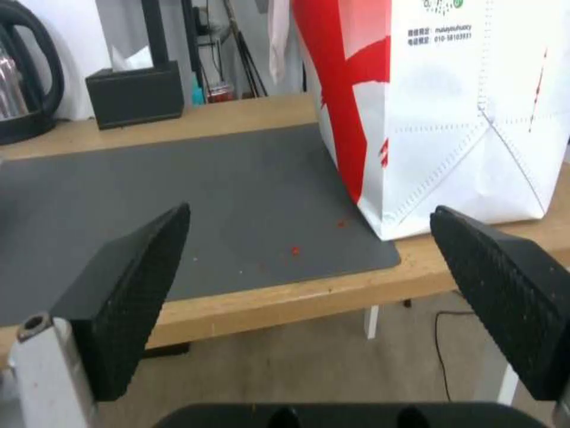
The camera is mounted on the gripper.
Q: Under 40 cm from the camera, the takeout bag @ (451, 113)?
A: Yes.
Q: Give me the difference in range between pixel (174, 142) and pixel (79, 301), the first being farther. [cm] No need to be exact.
A: 54 cm.
Q: Need to know how much deeper pixel (252, 82) is than pixel (526, 320). [cm] No need to be exact.
A: 248 cm.
